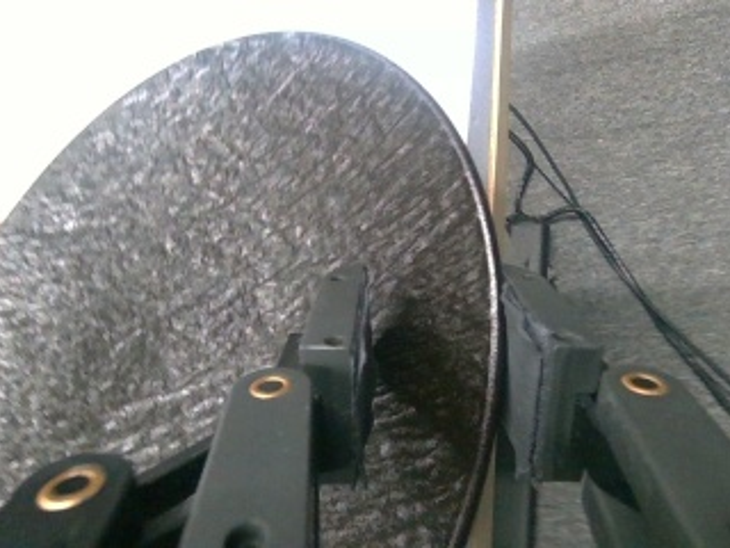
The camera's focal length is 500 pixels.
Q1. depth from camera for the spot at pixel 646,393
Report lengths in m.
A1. Somewhere near 0.062 m.

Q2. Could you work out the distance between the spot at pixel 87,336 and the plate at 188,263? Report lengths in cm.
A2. Around 4.7 cm.

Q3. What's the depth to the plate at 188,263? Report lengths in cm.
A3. I'd estimate 14.9 cm.

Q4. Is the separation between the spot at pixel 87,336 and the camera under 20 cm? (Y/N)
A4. Y

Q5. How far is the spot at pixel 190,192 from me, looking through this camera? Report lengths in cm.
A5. It's roughly 16.1 cm from the lens.

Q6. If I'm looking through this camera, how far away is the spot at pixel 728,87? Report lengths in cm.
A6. About 73.5 cm.

